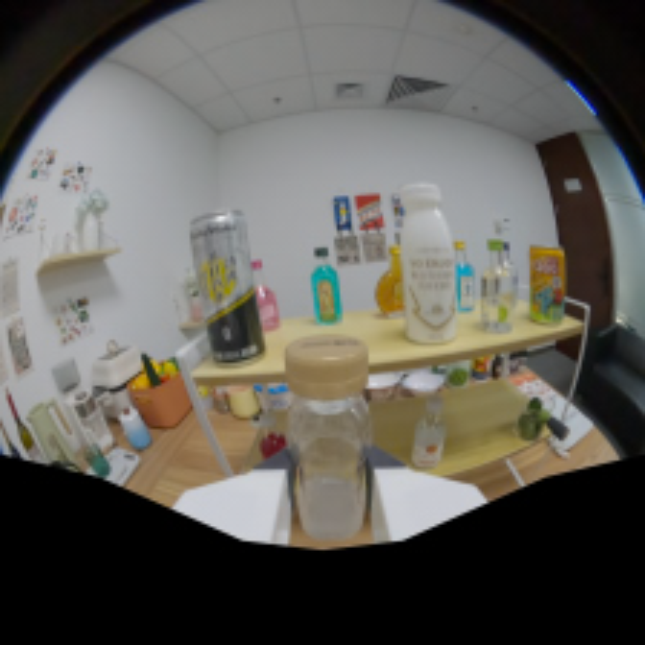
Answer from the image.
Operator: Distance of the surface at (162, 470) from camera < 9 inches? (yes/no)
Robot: no
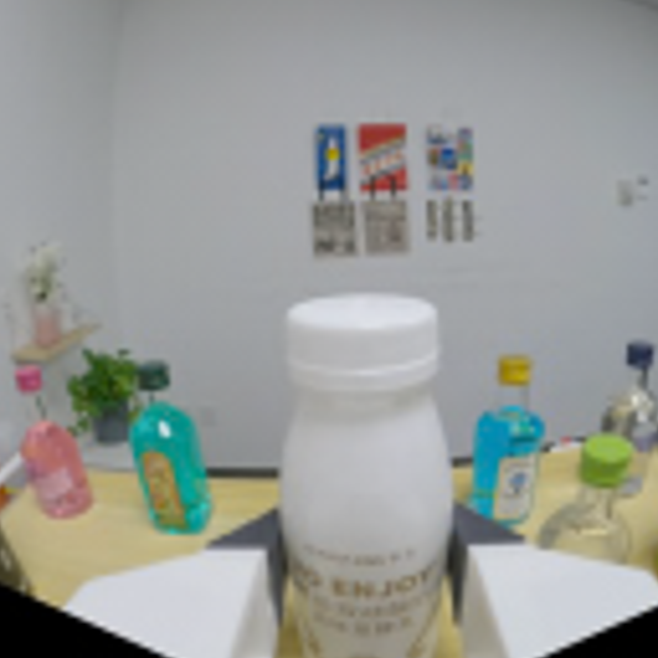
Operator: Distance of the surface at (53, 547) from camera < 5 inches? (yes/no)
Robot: no
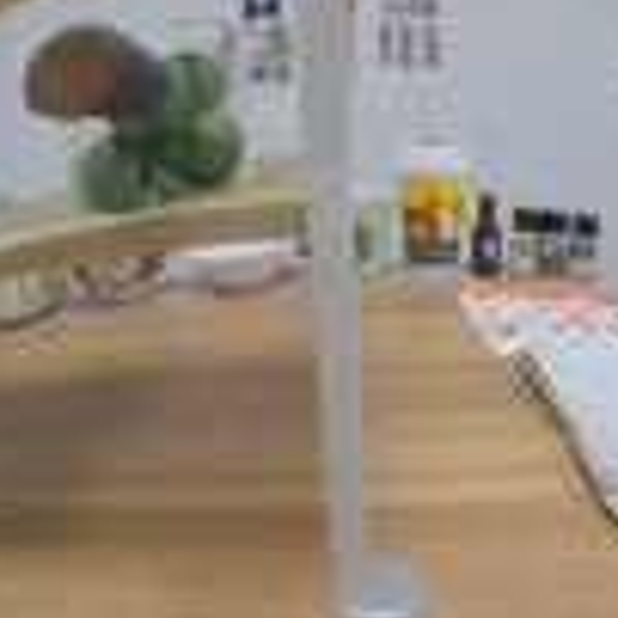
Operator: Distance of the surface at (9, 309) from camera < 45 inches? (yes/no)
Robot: yes
